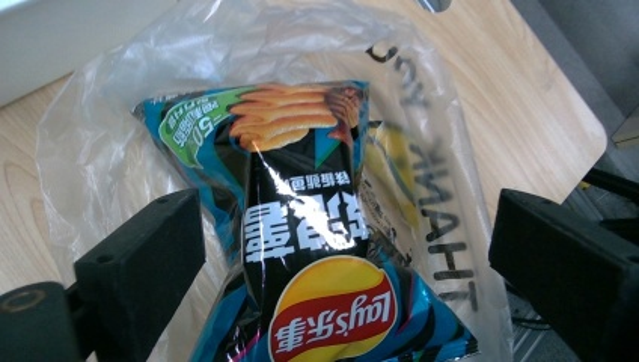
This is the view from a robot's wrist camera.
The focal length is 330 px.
Can you see the chip bag? True or false?
true

